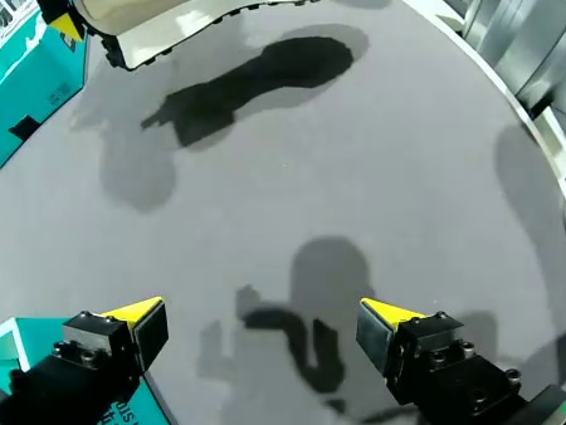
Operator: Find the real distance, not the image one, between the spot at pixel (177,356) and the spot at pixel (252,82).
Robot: 12.9 in.
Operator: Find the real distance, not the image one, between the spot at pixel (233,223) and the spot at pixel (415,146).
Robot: 8.6 in.
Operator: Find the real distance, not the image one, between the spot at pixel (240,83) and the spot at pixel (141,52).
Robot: 6.2 in.
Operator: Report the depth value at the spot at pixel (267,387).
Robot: 8.5 in.
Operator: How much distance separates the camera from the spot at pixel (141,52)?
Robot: 6.5 in.
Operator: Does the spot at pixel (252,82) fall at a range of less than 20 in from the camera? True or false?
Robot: True.
